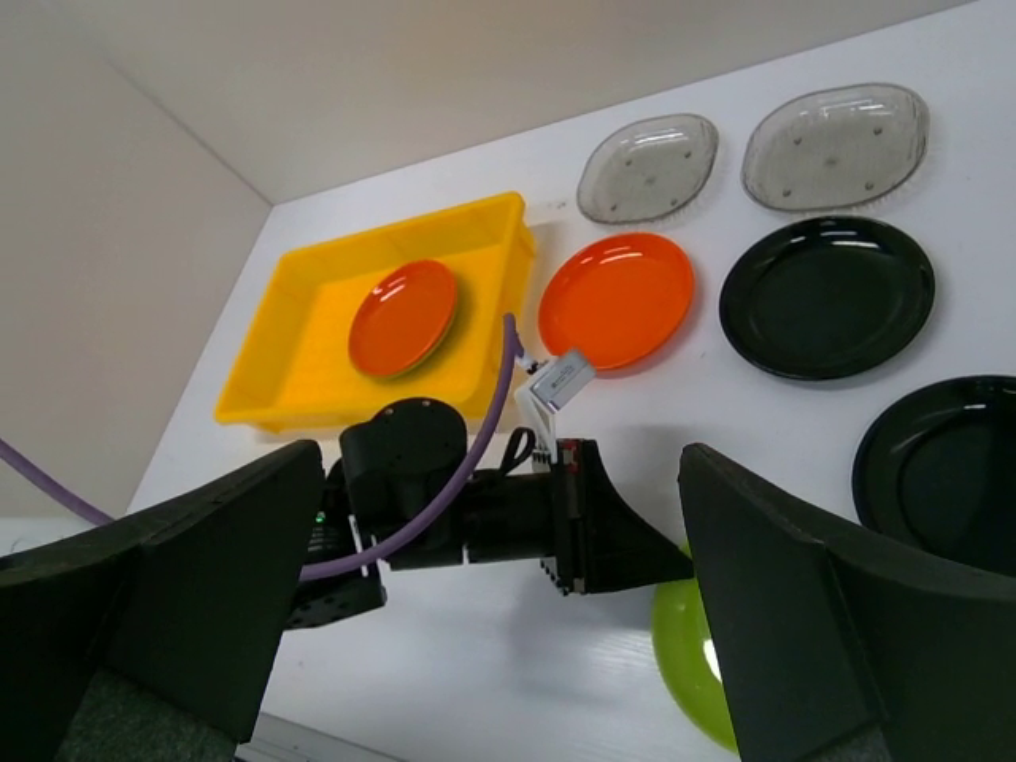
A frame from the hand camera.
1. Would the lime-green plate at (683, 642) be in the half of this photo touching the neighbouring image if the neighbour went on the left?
no
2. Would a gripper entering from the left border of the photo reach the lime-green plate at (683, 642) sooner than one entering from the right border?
no
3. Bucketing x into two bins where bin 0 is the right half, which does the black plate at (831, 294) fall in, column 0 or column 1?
column 0
